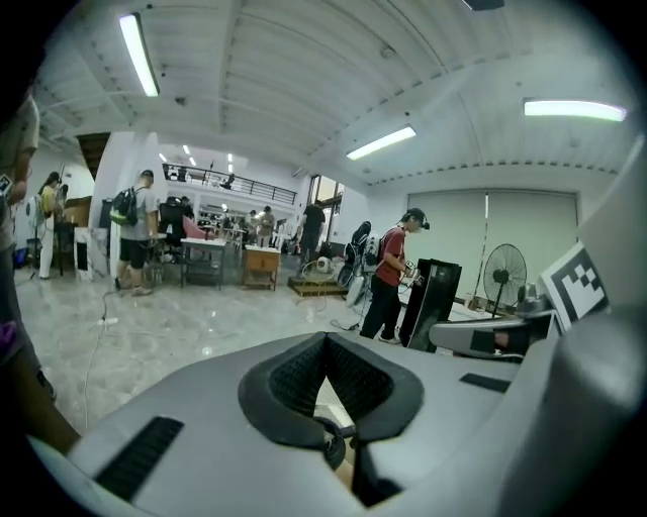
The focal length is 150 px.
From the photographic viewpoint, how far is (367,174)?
335.4cm

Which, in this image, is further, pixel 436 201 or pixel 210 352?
pixel 436 201

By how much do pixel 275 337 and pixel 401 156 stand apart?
135.74 inches

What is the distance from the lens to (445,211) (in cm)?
256.0

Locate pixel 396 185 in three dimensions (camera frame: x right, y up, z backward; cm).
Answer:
(171.1, 173.6, -325.7)

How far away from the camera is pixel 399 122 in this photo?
1.558 meters

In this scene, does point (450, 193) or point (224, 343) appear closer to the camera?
point (224, 343)

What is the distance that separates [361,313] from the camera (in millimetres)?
2381

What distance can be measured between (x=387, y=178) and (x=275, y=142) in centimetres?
261.7

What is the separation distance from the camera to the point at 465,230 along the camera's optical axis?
7.382 feet

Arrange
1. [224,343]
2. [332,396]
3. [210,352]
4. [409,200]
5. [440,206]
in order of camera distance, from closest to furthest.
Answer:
[332,396] < [210,352] < [224,343] < [440,206] < [409,200]

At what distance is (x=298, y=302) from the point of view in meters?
2.432

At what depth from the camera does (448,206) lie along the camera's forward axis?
8.208ft

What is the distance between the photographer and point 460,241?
7.639ft

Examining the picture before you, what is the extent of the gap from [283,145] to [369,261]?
2820 millimetres

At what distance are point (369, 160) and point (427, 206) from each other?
61.83 inches

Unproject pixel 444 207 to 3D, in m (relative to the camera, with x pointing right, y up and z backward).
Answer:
(2.423, 1.027, -2.569)

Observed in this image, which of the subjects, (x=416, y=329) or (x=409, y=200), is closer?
(x=416, y=329)

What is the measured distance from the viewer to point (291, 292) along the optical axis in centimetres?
281.6

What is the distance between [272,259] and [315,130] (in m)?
2.326

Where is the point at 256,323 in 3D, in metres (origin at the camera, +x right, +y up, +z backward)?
(-0.787, -0.756, -1.592)

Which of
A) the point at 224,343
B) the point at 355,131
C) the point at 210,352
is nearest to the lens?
the point at 210,352

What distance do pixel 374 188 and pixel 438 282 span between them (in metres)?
3.298
